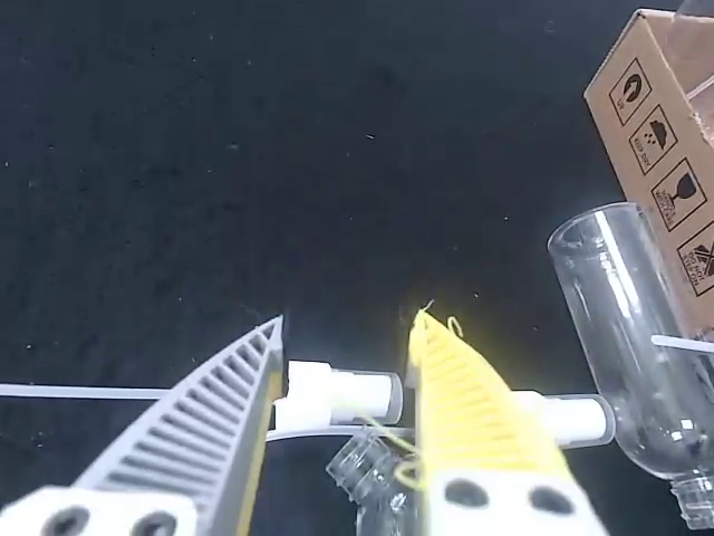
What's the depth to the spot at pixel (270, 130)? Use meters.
about 0.333 m
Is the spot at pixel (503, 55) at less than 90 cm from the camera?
yes
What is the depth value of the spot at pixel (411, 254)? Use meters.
about 0.288 m
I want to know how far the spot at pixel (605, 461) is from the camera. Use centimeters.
about 25.2 cm
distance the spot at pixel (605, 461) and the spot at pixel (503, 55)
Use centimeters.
about 29.9 cm
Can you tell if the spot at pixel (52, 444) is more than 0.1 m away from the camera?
yes
